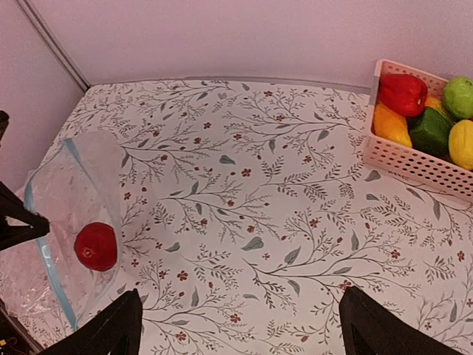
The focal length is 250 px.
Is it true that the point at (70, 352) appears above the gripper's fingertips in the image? No.
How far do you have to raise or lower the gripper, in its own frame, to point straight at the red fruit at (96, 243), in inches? 5.0 inches down.
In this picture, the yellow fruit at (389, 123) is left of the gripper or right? Right.
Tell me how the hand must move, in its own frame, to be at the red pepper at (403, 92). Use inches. 10.2 inches to the right, 2.7 inches up and 11.2 inches forward.
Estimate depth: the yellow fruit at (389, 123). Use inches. ~13.9 inches.
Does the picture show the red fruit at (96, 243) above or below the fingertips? Above.
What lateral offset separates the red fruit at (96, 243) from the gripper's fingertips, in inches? 7.8 inches to the left.
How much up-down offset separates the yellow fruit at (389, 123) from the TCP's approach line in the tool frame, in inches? 0.5 inches up.
